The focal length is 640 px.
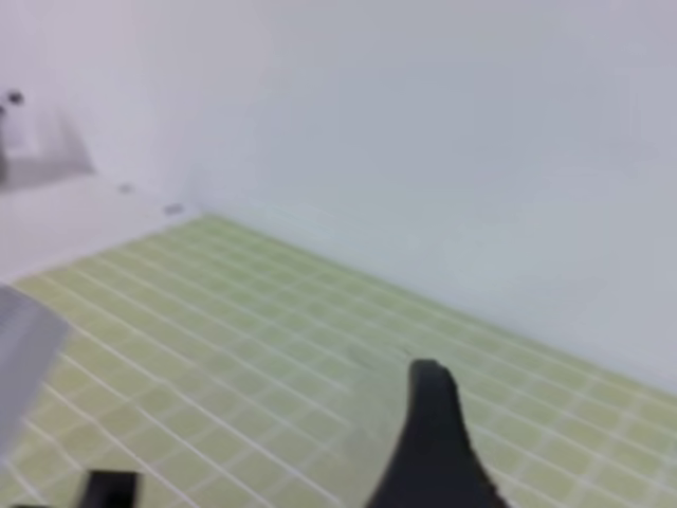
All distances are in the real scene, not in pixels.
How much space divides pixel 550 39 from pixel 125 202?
23.82 inches

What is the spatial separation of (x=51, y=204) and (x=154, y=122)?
18.2 cm

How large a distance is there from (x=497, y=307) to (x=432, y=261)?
3.04 inches

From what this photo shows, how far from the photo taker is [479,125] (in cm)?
54.2

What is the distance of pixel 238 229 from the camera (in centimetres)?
80.5

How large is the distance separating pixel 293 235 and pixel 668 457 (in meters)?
0.443

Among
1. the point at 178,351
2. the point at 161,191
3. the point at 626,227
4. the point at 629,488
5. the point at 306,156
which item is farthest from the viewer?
the point at 161,191

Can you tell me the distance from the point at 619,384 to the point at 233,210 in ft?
1.588

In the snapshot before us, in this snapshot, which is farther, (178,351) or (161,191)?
(161,191)

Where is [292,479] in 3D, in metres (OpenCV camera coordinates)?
(-0.023, 0.142, 0.443)

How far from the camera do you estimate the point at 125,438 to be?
0.474 metres

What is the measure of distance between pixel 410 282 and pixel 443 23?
25.0cm

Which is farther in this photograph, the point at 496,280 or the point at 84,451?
the point at 496,280

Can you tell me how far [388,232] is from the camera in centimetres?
65.6

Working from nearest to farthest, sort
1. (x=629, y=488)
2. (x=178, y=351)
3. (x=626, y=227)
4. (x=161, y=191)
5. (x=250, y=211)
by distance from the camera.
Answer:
(x=629, y=488), (x=626, y=227), (x=178, y=351), (x=250, y=211), (x=161, y=191)

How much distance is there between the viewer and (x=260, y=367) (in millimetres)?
554

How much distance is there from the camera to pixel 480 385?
531mm

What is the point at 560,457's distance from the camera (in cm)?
45.8

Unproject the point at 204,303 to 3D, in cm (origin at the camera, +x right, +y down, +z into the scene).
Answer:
(-12.3, 3.1, 64.9)

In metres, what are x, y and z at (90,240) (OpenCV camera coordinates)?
(-0.284, -0.039, 0.778)

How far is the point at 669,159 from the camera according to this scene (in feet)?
1.500

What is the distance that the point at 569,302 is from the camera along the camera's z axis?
554 millimetres

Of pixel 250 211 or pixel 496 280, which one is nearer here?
pixel 496 280
